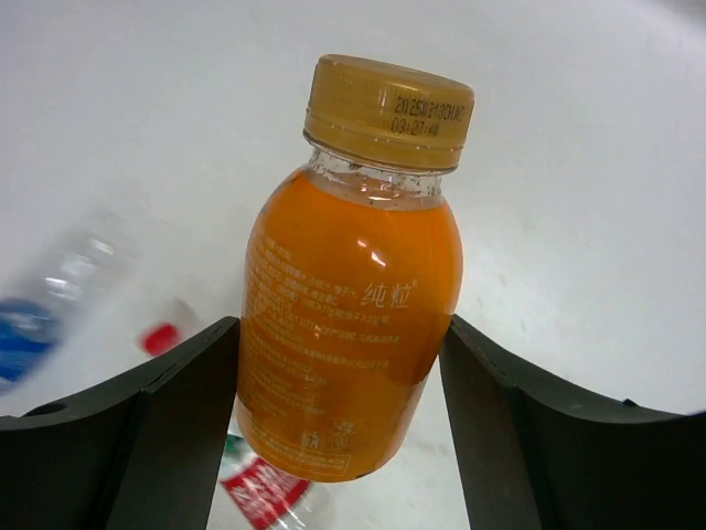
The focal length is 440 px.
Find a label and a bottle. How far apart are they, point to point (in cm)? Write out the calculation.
Label: at (263, 490), depth ≈ 35.8 cm
Bottle: at (354, 262), depth ≈ 9.7 cm
Offset across the image ≈ 20.0 cm
Depth offset = 35.8 - 9.7 = 26.1 cm
Total distance = sqrt(offset across the image^2 + depth offset^2) = sqrt(20.0^2 + 26.1^2) = 32.9 cm
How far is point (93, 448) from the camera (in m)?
0.066
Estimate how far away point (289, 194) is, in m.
0.107
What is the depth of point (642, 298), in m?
0.413
